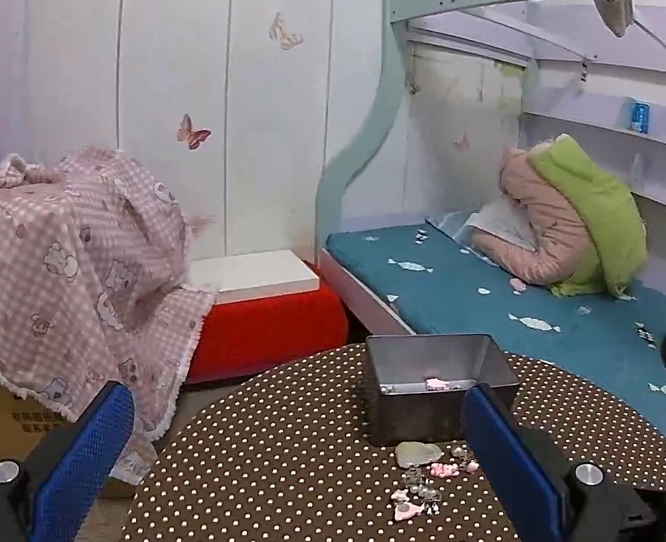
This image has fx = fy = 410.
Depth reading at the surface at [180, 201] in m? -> Around 1.45 meters.
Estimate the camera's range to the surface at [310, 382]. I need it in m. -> Around 0.45 meters.
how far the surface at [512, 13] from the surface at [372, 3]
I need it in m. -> Around 0.82 meters.
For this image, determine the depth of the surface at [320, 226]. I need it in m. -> Around 1.70 meters.
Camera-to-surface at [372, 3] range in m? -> Around 1.43 meters.
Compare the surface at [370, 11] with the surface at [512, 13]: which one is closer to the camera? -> The surface at [370, 11].
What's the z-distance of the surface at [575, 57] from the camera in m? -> Around 1.56 meters.
